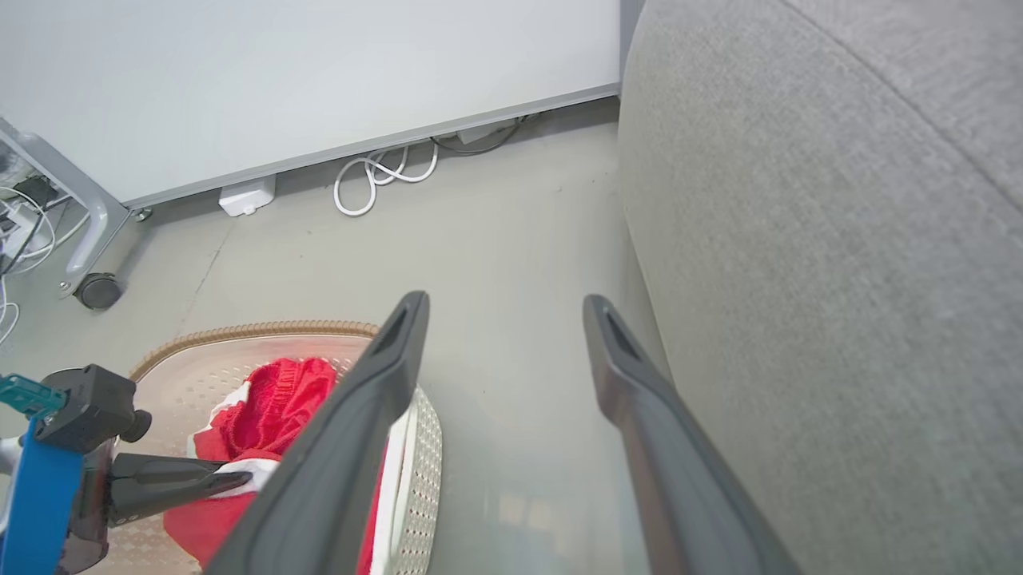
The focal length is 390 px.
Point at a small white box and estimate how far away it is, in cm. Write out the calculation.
Location: (245, 196)
Edge pixels: (219, 205), (275, 190)
Span in pixels = √((275 - 219)² + (205 - 190)²) = 58 px
Real span ≈ 10.4 cm
Distance from the camera = focal length · real span / span in pixels = 390 · 10.4 / 58 = 69.9 cm
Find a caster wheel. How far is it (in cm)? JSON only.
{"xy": [98, 291], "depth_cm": 63.7}
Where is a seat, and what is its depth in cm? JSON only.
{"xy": [799, 240], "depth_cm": 13.5}
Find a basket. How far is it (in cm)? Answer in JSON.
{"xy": [264, 329], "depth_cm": 34.4}
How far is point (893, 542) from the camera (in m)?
0.097
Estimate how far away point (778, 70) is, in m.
0.153
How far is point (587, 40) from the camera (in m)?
0.554
